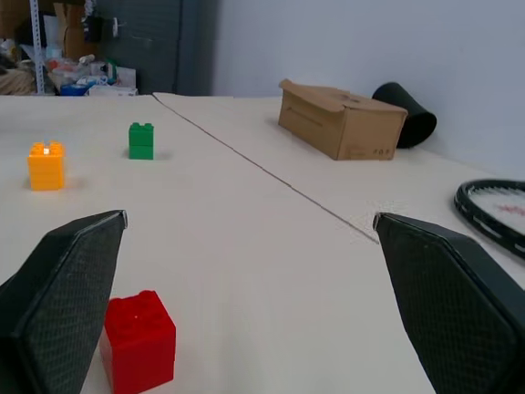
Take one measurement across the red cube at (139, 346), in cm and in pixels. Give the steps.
Actual size ≈ 4.6 cm
Edges: (125, 297), (151, 387)
Size in the image = sqrt((151 - 125)^2 + (387 - 297)^2) = 94 px
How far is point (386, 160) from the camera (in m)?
0.591
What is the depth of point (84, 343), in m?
0.071
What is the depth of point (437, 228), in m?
0.080
